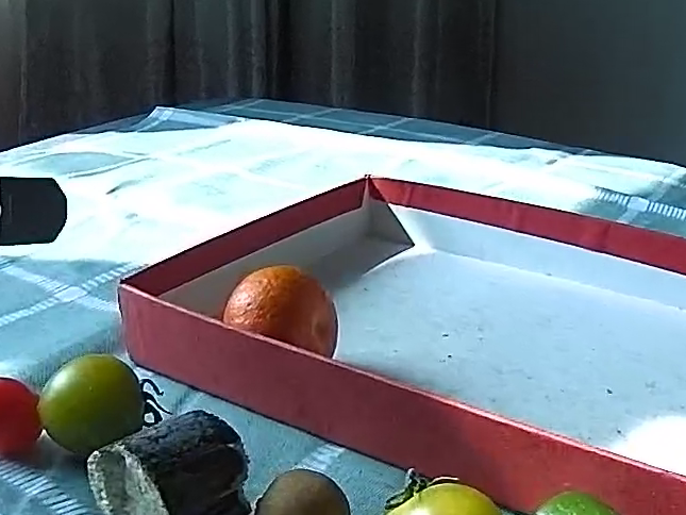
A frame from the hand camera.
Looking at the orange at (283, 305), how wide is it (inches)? About 1.5in across.
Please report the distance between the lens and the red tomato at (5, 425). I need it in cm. About 24.8cm.
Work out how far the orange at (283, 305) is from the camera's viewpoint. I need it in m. About 0.274m.
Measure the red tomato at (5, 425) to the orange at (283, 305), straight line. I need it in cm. Approximately 10.4cm.
